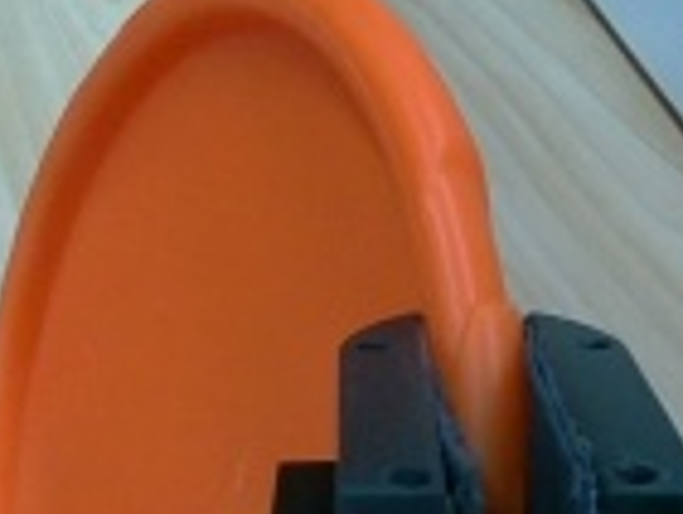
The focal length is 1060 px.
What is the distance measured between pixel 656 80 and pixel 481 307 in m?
0.21

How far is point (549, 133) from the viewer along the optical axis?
11.16 inches

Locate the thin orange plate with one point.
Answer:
(210, 332)

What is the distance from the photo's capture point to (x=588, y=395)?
88mm

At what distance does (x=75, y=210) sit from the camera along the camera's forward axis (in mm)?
219

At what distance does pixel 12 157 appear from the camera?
0.899 ft

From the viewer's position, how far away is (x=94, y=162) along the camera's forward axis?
0.704 feet

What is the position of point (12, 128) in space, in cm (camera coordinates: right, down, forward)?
(-8.5, -3.3, 28.0)

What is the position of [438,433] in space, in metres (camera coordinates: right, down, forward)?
(0.008, 0.015, 0.086)

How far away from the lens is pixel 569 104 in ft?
0.95

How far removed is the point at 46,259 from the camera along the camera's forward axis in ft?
0.72

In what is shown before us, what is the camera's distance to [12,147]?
27.6cm
